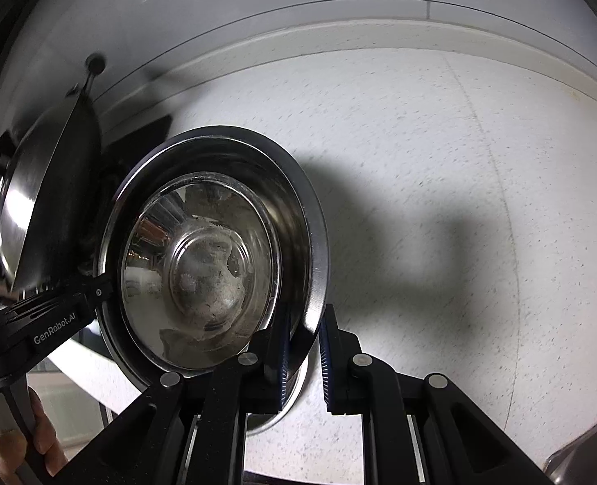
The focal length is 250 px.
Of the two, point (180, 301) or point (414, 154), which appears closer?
point (180, 301)

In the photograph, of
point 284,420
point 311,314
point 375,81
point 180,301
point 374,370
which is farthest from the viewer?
point 375,81

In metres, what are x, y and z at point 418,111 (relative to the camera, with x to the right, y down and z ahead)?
(0.132, -0.146, 0.228)

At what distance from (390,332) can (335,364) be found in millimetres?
135

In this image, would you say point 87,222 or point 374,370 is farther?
point 87,222

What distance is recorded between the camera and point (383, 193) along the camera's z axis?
0.717 ft

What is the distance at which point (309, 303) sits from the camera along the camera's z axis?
0.351ft

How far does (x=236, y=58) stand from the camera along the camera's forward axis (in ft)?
0.916

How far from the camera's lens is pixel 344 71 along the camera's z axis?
26.0 centimetres

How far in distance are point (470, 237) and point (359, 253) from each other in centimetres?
10.6

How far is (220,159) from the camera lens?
14.6 centimetres

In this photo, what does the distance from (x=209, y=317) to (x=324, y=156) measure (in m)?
0.181

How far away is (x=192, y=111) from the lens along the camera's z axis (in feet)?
1.008

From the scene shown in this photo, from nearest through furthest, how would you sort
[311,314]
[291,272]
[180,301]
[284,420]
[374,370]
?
[374,370], [311,314], [291,272], [180,301], [284,420]

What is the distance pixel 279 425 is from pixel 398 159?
0.281 meters

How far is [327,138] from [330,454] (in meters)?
0.317

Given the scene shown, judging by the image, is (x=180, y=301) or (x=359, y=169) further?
(x=359, y=169)

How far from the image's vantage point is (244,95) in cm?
28.6

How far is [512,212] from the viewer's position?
18.1 centimetres

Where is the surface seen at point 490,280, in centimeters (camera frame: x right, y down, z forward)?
(17.3, 3.3, 17.6)

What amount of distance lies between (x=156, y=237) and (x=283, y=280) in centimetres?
10.4

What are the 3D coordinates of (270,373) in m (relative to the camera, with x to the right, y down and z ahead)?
(-0.009, 0.041, 0.072)

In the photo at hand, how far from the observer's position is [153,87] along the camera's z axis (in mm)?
309
